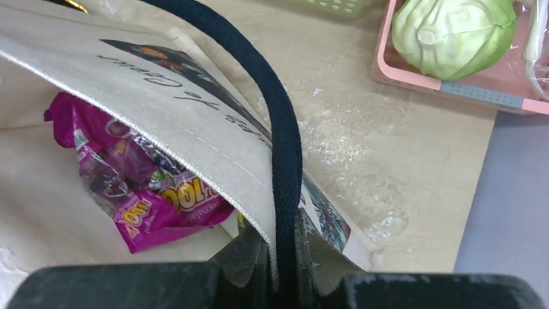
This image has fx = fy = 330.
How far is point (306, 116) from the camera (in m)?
0.395
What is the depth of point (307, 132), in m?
0.396
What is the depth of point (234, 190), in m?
0.099
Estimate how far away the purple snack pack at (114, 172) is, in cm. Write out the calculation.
True size ≈ 17.3 cm
Edge pixels: (45, 113), (188, 235)
Size in pixels = √((188 - 45)² + (235 - 113)²) = 188 px
Distance from the camera = focal length × true size / size in pixels = 330 × 17.3 / 188 = 30.4 cm
